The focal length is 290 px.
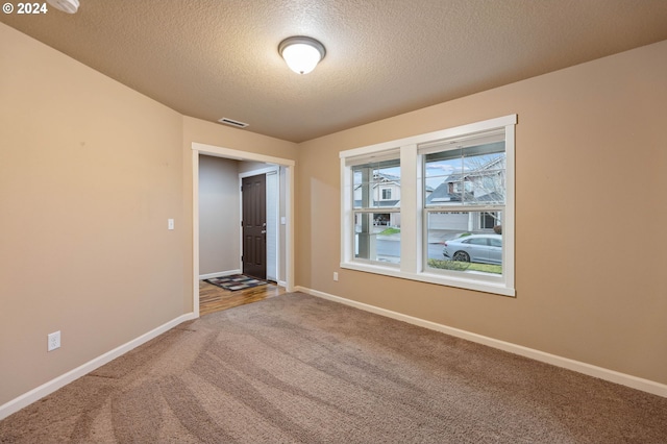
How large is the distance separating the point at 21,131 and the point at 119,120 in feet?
2.62

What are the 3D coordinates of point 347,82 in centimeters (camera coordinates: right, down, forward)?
(13, -128, 264)

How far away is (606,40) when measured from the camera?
2.00 metres

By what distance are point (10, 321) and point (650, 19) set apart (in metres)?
4.49

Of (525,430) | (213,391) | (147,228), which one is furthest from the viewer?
(147,228)

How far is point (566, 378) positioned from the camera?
2.24m

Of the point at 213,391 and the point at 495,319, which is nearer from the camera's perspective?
the point at 213,391

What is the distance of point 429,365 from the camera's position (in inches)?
96.5

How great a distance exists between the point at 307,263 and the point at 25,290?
10.6 feet

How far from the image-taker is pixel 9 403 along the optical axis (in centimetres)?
183

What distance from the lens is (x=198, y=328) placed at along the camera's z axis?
3248 mm

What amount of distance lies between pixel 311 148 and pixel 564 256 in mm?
3494

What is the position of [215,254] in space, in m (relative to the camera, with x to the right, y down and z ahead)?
(-2.46, 0.68, 6.00)

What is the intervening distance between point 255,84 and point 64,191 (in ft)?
5.76

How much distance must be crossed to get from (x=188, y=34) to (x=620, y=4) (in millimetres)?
2657

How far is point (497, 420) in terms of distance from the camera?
1790mm

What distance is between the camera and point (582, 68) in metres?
2.31

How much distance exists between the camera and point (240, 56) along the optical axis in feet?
7.27

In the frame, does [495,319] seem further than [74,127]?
Yes

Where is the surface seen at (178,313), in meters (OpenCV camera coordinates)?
(-1.83, 1.08, 3.41)

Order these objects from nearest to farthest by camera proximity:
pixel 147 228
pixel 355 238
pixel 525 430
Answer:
pixel 525 430 → pixel 147 228 → pixel 355 238

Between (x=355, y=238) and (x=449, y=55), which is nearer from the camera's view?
(x=449, y=55)

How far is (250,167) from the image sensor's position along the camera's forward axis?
19.7ft
